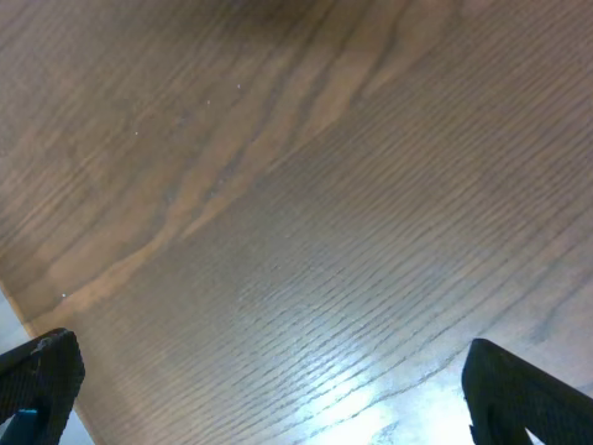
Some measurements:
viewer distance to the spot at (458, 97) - 23.9 cm
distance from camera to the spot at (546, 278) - 24.5 cm
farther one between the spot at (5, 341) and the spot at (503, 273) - The spot at (5, 341)
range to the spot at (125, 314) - 28.5 cm
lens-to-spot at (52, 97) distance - 27.2 cm
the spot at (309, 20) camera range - 24.4 cm
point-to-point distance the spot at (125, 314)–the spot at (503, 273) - 25.4 cm
